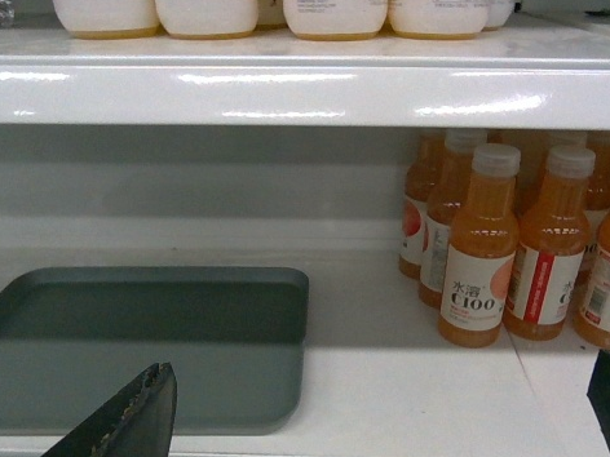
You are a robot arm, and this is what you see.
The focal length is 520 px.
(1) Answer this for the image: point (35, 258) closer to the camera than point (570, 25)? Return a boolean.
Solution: false
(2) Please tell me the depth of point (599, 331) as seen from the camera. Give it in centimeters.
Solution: About 48.7 cm.
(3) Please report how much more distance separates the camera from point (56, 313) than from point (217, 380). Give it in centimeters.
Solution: 11.3 cm farther.
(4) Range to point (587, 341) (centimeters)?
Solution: Around 49.9 cm.
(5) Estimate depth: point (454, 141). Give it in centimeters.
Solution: I'd estimate 49.7 cm.
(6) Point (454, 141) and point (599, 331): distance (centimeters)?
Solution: 23.5 cm
